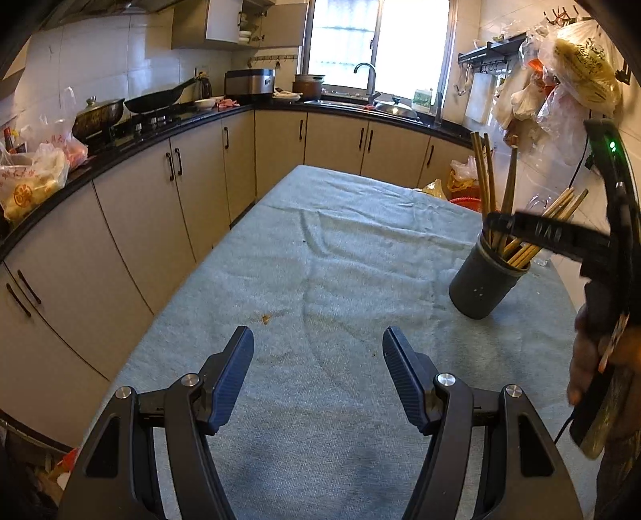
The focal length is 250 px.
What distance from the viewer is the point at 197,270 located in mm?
292

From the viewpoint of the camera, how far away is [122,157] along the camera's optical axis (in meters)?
0.579

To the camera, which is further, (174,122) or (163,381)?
(174,122)

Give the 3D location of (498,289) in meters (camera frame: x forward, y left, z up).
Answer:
(0.239, -0.217, -0.027)

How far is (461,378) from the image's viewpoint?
0.218 meters

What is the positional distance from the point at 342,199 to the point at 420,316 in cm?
28.2

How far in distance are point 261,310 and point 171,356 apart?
112 millimetres

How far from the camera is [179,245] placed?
1.053m

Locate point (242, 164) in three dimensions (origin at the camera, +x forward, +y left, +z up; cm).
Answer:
(144.0, 49.0, 65.6)

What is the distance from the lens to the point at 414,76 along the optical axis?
1.404m

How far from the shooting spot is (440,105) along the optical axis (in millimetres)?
1409

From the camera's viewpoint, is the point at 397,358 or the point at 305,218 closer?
the point at 397,358

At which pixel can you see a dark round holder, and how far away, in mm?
(487,280), 244 mm

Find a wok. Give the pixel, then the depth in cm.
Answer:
(160, 100), 79.5 cm

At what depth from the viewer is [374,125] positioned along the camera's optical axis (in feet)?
4.079

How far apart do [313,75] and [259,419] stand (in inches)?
75.67

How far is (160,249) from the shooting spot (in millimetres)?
922

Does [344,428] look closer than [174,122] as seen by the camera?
Yes

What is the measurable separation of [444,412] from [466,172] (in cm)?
135.0

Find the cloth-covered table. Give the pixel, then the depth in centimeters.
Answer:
(321, 248), 35.0 centimeters
